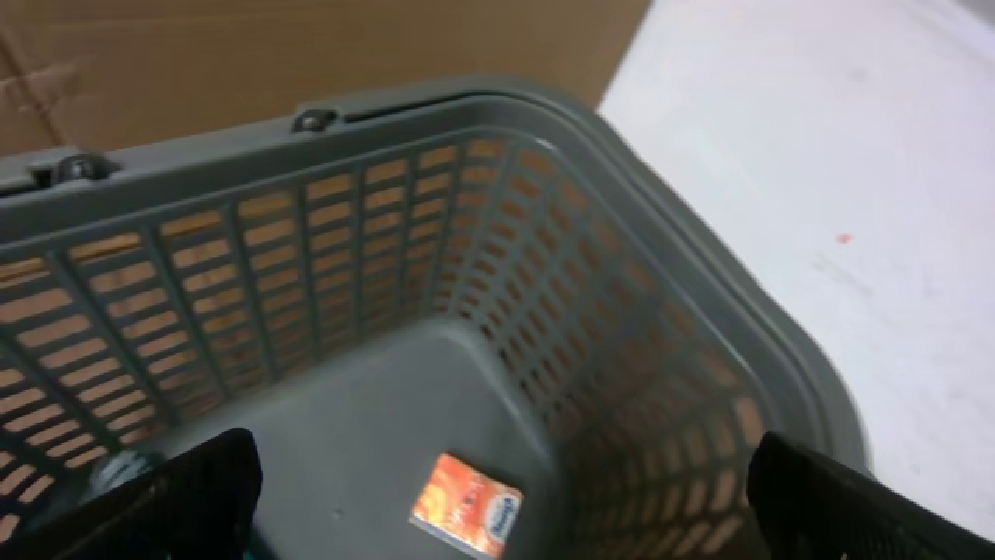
In the wrist cam, what up/down offset separates the end effector's pointing axis from the small orange packet at 468,506?
Down by 25.4 centimetres.
Align with the small orange packet at 468,506: left or right?
Left.
The small orange packet at 468,506: still ahead of the fingertips after they advance 10 centimetres in the direction they face?
Yes.
